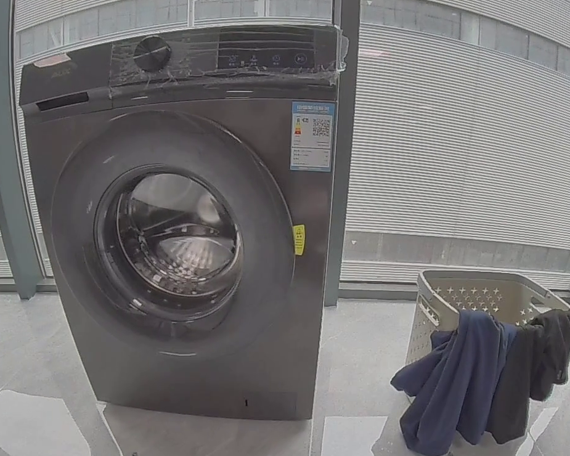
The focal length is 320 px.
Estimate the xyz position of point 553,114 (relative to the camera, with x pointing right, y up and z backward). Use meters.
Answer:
(1.241, 0.605, -1.244)

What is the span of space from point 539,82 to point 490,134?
37.9 cm

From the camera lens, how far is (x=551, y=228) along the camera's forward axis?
54.57 inches

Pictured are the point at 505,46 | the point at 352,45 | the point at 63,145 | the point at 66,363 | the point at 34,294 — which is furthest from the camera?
the point at 34,294

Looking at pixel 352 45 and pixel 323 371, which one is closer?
pixel 323 371

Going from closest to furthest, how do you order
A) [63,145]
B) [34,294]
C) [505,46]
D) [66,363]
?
[63,145], [66,363], [505,46], [34,294]

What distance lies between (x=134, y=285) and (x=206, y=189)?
0.873ft

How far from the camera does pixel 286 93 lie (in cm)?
51.0

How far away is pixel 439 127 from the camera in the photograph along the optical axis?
1.288 metres

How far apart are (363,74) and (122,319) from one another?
3.967 ft

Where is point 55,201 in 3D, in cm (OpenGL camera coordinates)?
(-42.8, 6.7, -53.7)

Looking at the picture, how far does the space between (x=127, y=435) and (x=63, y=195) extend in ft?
1.909

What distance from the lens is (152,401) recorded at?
0.703 meters

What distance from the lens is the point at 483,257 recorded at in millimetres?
1431

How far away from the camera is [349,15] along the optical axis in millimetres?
1037

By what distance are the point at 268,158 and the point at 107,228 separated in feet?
1.129

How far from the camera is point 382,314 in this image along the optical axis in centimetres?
126.7

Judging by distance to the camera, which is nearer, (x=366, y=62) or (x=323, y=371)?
(x=323, y=371)

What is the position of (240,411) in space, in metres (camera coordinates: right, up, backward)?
(-0.114, -0.448, -0.698)

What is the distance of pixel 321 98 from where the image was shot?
0.511 metres

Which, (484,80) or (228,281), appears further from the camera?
(484,80)

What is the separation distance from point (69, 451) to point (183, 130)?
0.772 meters

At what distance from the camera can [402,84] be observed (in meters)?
1.247
